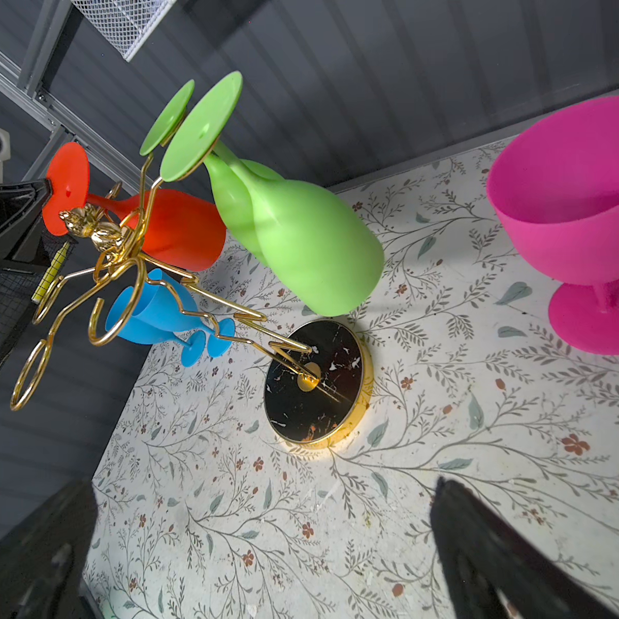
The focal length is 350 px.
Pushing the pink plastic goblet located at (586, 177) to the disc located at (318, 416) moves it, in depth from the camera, farther
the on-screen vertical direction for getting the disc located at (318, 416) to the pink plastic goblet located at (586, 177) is up
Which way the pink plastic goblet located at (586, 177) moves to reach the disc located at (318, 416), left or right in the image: left.
